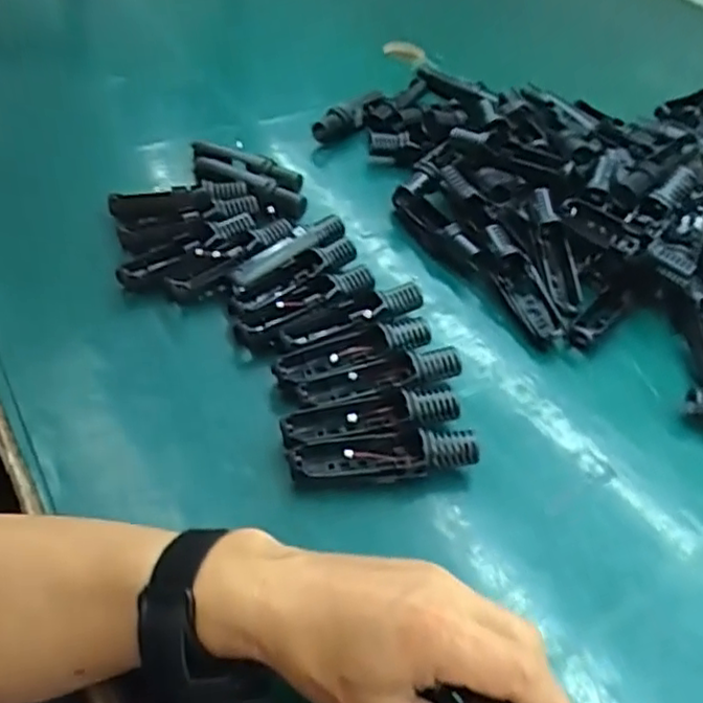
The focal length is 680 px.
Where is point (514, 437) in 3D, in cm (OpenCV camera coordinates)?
(11.2, 5.9, 46.9)

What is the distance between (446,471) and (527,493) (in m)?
0.056

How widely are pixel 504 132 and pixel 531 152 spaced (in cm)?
5.7

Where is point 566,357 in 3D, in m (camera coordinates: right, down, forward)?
(0.175, 0.005, 0.556)

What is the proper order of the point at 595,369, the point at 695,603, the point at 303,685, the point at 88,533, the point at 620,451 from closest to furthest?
the point at 303,685, the point at 88,533, the point at 695,603, the point at 620,451, the point at 595,369

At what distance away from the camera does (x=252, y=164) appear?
25.44 inches

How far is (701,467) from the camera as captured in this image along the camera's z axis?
0.495 m

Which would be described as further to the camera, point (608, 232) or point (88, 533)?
point (608, 232)

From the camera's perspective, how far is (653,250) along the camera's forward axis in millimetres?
558

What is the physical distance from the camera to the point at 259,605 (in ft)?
0.991

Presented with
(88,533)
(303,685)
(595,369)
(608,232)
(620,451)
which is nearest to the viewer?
(303,685)

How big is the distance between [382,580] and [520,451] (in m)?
0.190

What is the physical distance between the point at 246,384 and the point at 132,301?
0.148m

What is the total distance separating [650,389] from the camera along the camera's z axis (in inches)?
21.38

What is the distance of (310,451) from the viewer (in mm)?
447

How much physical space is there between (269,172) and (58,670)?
457 millimetres

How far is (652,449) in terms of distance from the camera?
19.75 inches

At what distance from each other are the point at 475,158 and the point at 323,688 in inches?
21.58

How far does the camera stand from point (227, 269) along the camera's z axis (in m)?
0.550

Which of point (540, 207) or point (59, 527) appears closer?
point (59, 527)

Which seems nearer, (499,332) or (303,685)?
(303,685)

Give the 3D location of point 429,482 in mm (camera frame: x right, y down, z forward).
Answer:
(51, 86, 446)

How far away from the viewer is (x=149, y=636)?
31.0 cm
